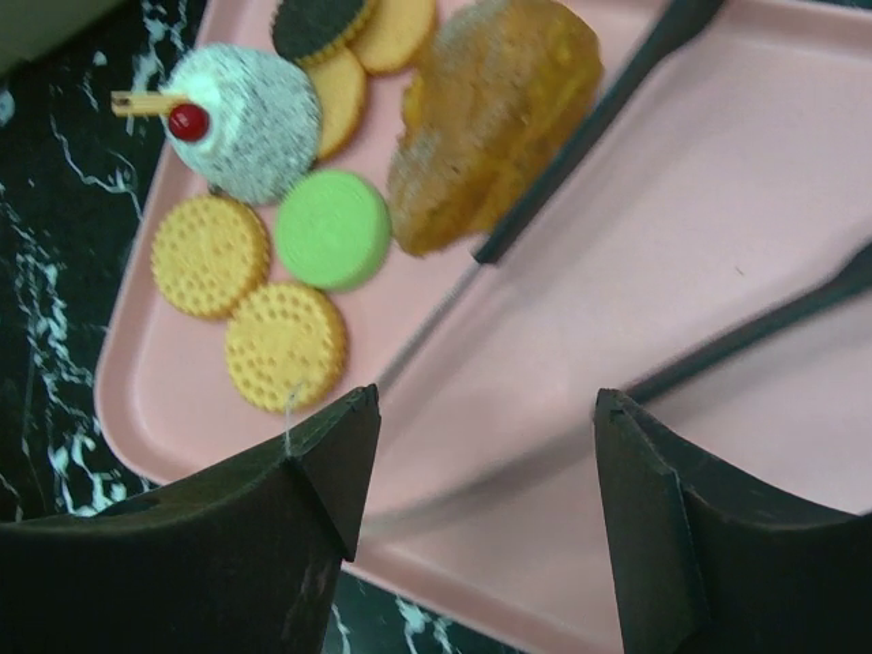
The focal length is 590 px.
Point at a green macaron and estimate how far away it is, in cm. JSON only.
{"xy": [333, 225], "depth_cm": 21.5}
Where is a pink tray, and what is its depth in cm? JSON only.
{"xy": [831, 121], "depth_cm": 18.6}
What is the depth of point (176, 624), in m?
0.060
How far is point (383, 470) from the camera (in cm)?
21.4
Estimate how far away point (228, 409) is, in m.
0.229
